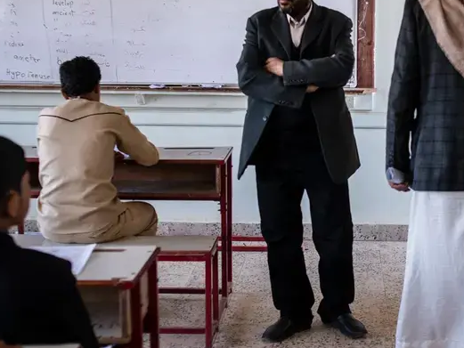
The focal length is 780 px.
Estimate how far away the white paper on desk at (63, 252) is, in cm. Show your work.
Endpoints: (31, 248), (96, 246)
Physical size: about 16.6 cm
Size in pixels = sqrt((96 - 31)^2 + (248 - 246)^2) = 65 px
Distance from the camera = focal length * physical size / size in pixels = 780 * 16.6 / 65 = 199.2 cm
